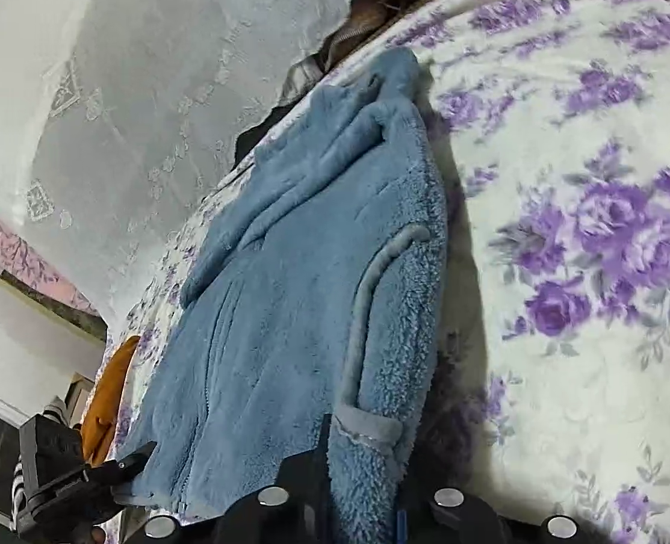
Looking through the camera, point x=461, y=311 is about 4.8in away.
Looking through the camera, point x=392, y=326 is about 4.3in away.
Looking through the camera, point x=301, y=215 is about 10.0in away.
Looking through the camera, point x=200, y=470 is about 6.5in away.
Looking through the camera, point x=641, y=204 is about 3.3in away.
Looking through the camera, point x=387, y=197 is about 6.6in away.
